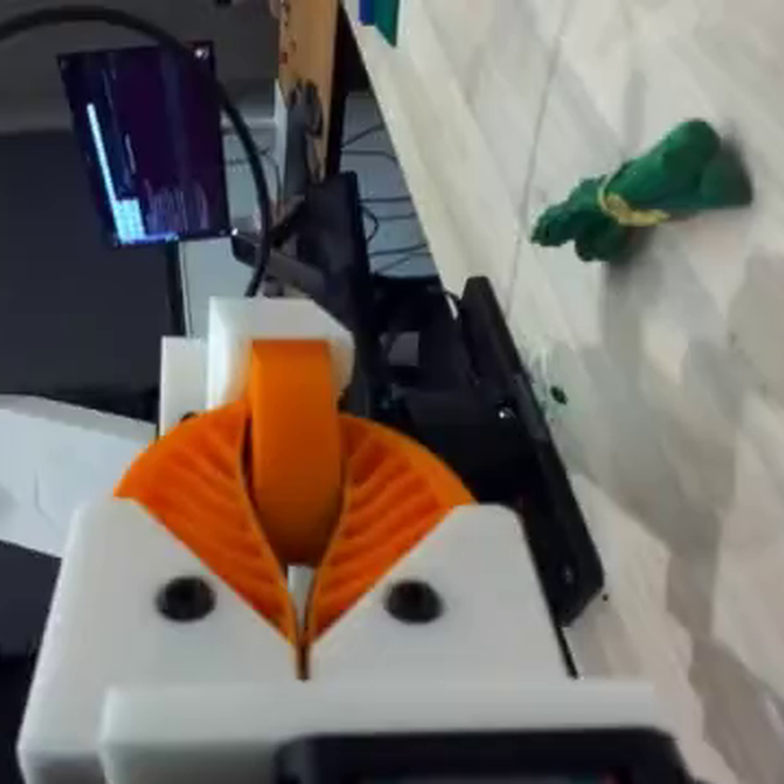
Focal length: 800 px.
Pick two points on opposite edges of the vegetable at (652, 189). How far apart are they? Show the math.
Actual size ≈ 8.2 cm
Endpoints: (532, 243), (737, 152)
Size in the image = sqrt((737 - 532)^2 + (243 - 152)^2) = 224 px
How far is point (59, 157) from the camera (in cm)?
281.1
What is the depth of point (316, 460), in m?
0.174
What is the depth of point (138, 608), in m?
0.140
